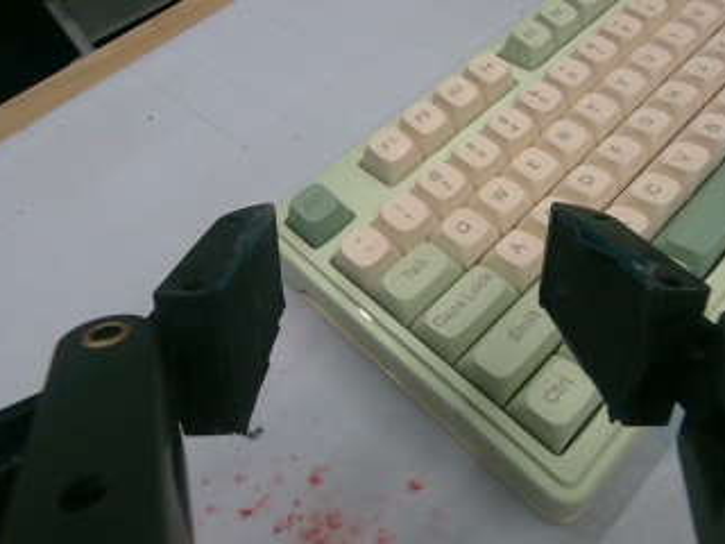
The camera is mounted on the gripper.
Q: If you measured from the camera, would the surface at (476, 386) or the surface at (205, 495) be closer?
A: The surface at (476, 386).
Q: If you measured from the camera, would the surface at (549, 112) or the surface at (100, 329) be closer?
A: The surface at (100, 329).
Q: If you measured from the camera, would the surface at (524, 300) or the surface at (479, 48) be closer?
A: The surface at (524, 300).
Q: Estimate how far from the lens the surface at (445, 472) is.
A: 151 millimetres.
